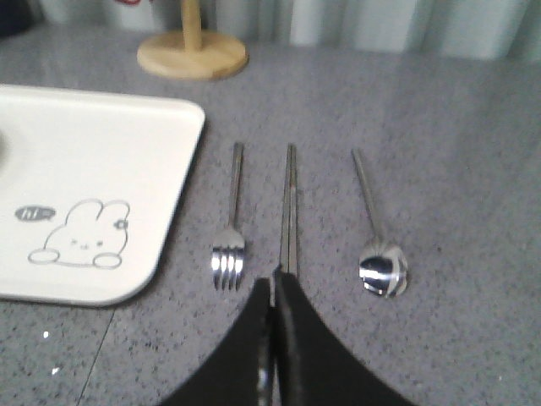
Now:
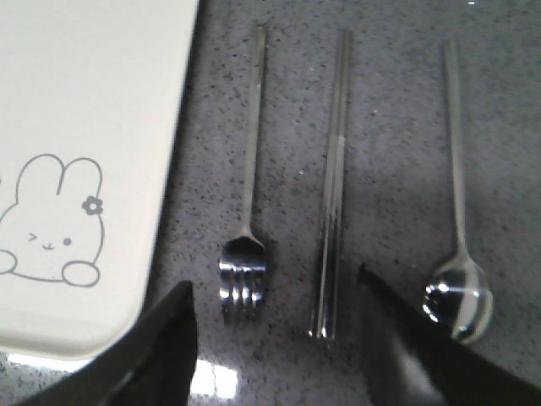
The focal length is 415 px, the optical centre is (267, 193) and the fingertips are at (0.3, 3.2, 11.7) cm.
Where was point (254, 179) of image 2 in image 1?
[235, 208]
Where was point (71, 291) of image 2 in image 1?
[99, 270]
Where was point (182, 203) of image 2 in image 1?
[185, 224]
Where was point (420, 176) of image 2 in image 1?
[347, 207]
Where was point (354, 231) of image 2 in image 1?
[306, 236]
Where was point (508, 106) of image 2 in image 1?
[397, 176]
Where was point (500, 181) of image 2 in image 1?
[400, 209]
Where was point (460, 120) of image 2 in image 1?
[368, 181]
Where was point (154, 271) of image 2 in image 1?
[162, 259]
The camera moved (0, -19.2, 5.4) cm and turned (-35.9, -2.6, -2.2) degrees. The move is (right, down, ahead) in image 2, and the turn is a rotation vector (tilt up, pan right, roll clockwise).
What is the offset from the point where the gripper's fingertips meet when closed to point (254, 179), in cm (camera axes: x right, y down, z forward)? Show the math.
In image 1: (235, 208)
Lens distortion: small
Corrected for the turn = (235, 208) rotated by (35.9, 2.6, 2.2) degrees = (255, -86)
Shift in y = -86 − 179 = -265 px
Pixels from centre = -86 − 193 = -279 px
Depth = (focal length × move down − pixels from centre × move ahead) ÷ shift = (415 × (-19.2) − (-279) × 5.4) ÷ (-265) = (-7968 − (-1506.6)) ÷ (-265) = -6461.4 ÷ (-265) = 24.4 cm
Right of the camera = (x − centre x) × depth ÷ focal length = (254 − 267) × 24.4 ÷ 415 = -0.8 cm
Down from the camera = (y − centre y) × depth ÷ focal length = (179 − 193) × 24.4 ÷ 415 = -0.8 cm
From the fingertips = (right, down, depth) − fingertips = (-0.8, -0.8, 24.4) − (0.3, 3.2, 11.7) = (-1.1, -4.0, 12.7) cm
Would closing now pinch that exact spot? no
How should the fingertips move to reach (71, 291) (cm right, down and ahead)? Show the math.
In image 1: (99, 270)
Lens distortion: small
Corrected for the turn = (99, 270) rotated by (35.9, 2.6, 2.2) degrees = (109, -10)
Shift in y = -10 − 291 = -301 px
Pixels from centre = -10 − 193 = -203 px
Depth = (focal length × move down − pixels from centre × move ahead) ÷ shift = (415 × (-19.2) − (-203) × 5.4) ÷ (-301) = (-7968 − (-1096.2)) ÷ (-301) = -6871.8 ÷ (-301) = 22.8 cm
Right of the camera = (x − centre x) × depth ÷ focal length = (71 − 267) × 22.8 ÷ 415 = -10.8 cm
Down from the camera = (y − centre y) × depth ÷ focal length = (291 − 193) × 22.8 ÷ 415 = 5.4 cm
From the fingertips = (right, down, depth) − fingertips = (-10.8, 5.4, 22.8) − (0.3, 3.2, 11.7) = (-11.1, 2.2, 11.1) cm
Would closing now pinch that exact spot? no
